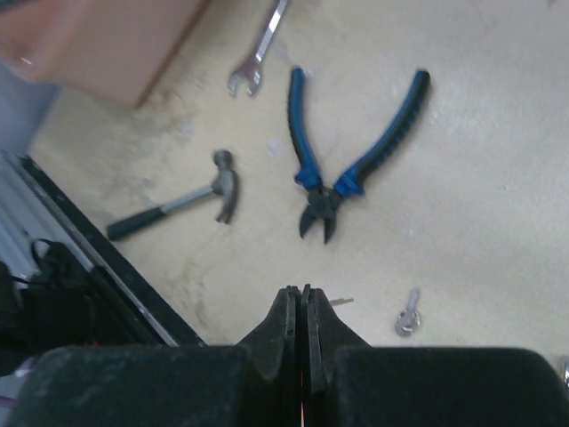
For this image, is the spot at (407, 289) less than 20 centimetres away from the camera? no
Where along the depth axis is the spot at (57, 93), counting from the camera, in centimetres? 54.9 centimetres
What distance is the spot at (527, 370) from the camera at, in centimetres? 3.1 centimetres
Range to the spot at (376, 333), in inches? 10.9 inches
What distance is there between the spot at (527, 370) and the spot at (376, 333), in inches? 10.2 inches
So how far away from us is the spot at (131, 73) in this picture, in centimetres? 40.1 centimetres
